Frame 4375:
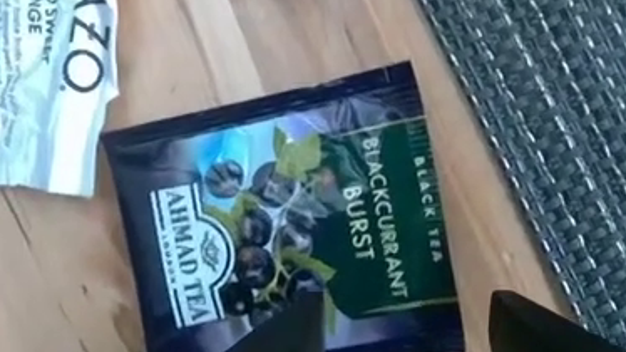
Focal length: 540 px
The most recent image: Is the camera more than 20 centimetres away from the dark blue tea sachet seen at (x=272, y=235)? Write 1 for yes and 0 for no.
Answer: 0
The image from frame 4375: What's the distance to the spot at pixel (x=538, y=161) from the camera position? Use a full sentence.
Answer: Looking through the camera, the spot at pixel (x=538, y=161) is about 11.9 centimetres away.
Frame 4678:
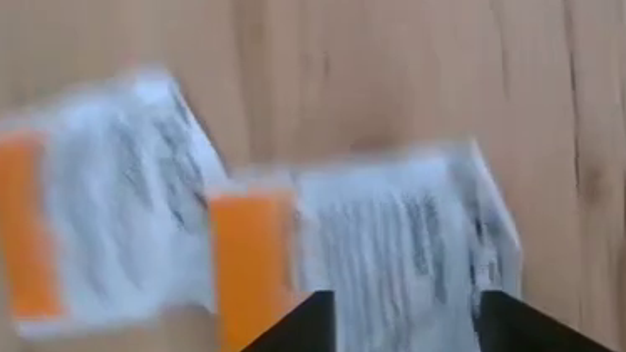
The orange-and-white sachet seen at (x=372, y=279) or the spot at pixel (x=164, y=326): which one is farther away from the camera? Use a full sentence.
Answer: Of the orange-and-white sachet seen at (x=372, y=279) and the spot at pixel (x=164, y=326), the one farther from the camera is the spot at pixel (x=164, y=326).
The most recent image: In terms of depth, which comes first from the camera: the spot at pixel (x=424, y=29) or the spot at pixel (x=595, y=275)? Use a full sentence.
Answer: In the comparison between the spot at pixel (x=424, y=29) and the spot at pixel (x=595, y=275), the closer to the camera is the spot at pixel (x=595, y=275).
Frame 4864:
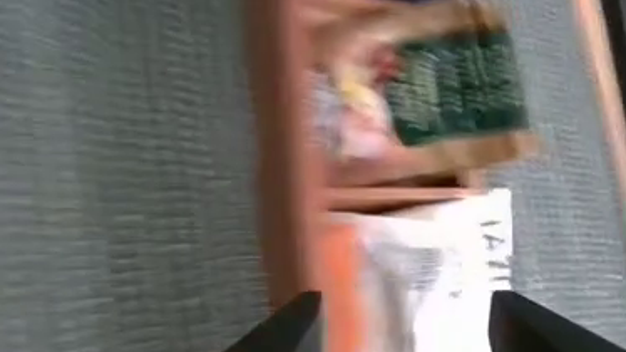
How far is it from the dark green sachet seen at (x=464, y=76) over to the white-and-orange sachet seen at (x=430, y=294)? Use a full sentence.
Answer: The dark green sachet seen at (x=464, y=76) and the white-and-orange sachet seen at (x=430, y=294) are 8.5 centimetres apart.
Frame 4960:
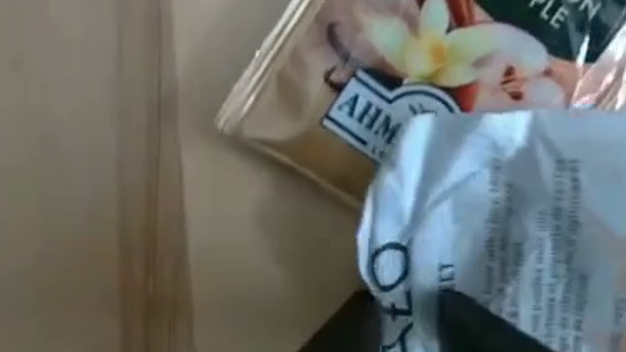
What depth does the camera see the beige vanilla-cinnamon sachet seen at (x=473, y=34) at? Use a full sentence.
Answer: The distance from the camera to the beige vanilla-cinnamon sachet seen at (x=473, y=34) comes out to 9.5 centimetres.
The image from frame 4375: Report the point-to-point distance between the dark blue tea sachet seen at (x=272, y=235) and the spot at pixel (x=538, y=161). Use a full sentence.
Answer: Between the dark blue tea sachet seen at (x=272, y=235) and the spot at pixel (x=538, y=161), the distance is 6.3 centimetres.
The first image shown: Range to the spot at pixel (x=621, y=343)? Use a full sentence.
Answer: Relative to the camera, the spot at pixel (x=621, y=343) sits at a depth of 11.3 centimetres.
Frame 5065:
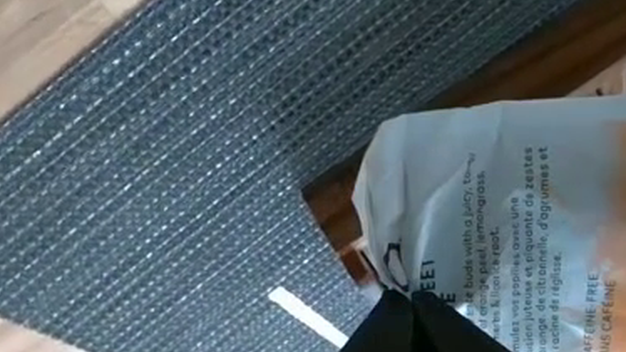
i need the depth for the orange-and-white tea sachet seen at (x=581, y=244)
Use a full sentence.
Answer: The distance from the camera to the orange-and-white tea sachet seen at (x=581, y=244) comes out to 10.0 centimetres.
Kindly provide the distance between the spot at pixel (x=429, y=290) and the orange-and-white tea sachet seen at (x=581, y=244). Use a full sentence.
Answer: The spot at pixel (x=429, y=290) and the orange-and-white tea sachet seen at (x=581, y=244) are 3.1 centimetres apart.
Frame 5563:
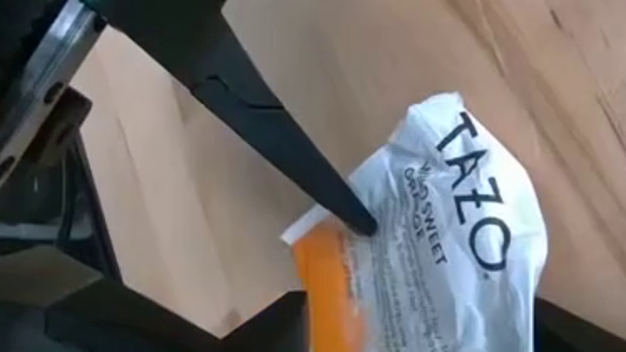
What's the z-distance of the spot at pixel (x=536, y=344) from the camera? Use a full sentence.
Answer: The distance between the lens and the spot at pixel (x=536, y=344) is 8.5 centimetres.
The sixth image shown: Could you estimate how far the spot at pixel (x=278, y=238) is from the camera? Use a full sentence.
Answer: The image puts the spot at pixel (x=278, y=238) at a depth of 14.3 centimetres.
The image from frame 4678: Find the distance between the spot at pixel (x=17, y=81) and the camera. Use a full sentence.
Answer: Seen from the camera, the spot at pixel (x=17, y=81) lies at a depth of 18.0 centimetres.
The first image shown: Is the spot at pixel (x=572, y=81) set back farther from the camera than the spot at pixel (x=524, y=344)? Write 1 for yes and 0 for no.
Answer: 1
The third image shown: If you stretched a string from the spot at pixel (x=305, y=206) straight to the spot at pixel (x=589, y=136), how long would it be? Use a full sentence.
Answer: Taking depth into account, the spot at pixel (x=305, y=206) and the spot at pixel (x=589, y=136) are 22.2 centimetres apart.
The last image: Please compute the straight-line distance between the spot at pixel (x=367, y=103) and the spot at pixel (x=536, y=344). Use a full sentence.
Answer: distance from the spot at pixel (x=367, y=103) to the spot at pixel (x=536, y=344) is roughly 5.8 centimetres
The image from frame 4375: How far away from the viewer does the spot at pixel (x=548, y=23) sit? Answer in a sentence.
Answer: The distance from the camera to the spot at pixel (x=548, y=23) comes out to 12.1 centimetres.
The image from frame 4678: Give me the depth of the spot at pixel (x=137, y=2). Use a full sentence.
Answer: Looking through the camera, the spot at pixel (x=137, y=2) is about 16.3 centimetres away.
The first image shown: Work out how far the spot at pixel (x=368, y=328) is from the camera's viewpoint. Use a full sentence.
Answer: Measured from the camera, the spot at pixel (x=368, y=328) is 12.0 centimetres away.
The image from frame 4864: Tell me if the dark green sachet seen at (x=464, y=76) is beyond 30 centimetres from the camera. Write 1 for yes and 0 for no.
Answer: 0
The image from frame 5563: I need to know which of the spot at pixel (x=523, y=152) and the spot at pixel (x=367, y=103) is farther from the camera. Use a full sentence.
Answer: Between the spot at pixel (x=523, y=152) and the spot at pixel (x=367, y=103), the more distant from the lens is the spot at pixel (x=367, y=103).
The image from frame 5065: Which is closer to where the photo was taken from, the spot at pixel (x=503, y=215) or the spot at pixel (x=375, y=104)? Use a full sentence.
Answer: Of the spot at pixel (x=503, y=215) and the spot at pixel (x=375, y=104), the one in front from the camera's view is the spot at pixel (x=503, y=215).
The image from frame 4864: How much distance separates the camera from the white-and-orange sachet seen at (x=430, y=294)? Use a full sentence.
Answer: From where the picture was taken, the white-and-orange sachet seen at (x=430, y=294) is about 19.8 centimetres away.
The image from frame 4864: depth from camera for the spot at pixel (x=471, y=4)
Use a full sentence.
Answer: Relative to the camera, the spot at pixel (x=471, y=4) sits at a depth of 21.9 centimetres.
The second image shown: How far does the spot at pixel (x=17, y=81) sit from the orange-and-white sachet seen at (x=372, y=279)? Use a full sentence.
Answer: Measured in 3D, the distance from the orange-and-white sachet seen at (x=372, y=279) to the spot at pixel (x=17, y=81) is 13.0 centimetres.
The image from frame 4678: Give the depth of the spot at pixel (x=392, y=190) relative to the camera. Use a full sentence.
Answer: Looking through the camera, the spot at pixel (x=392, y=190) is about 12.6 centimetres away.
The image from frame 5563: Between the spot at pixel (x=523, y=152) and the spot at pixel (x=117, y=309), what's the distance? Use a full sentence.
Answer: In the real scene, the spot at pixel (x=523, y=152) and the spot at pixel (x=117, y=309) are separated by 9.4 centimetres, point to point.
